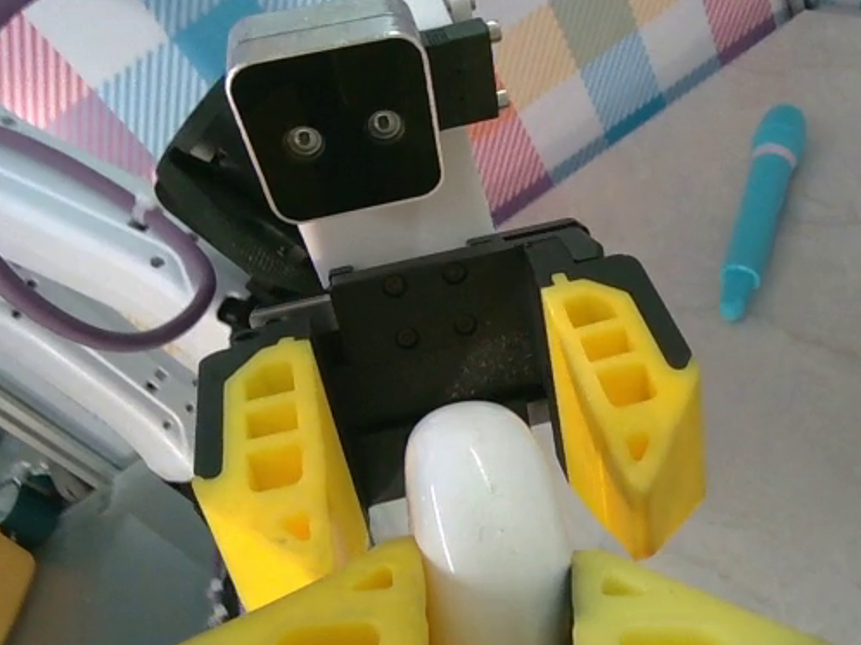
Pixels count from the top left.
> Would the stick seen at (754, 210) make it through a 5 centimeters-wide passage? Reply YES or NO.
YES
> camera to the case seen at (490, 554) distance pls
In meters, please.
Somewhere near 0.081 meters.
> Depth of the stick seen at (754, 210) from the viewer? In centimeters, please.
55.3 centimeters from the camera.
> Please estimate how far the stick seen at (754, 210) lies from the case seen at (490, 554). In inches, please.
I'd say 21.0 inches.
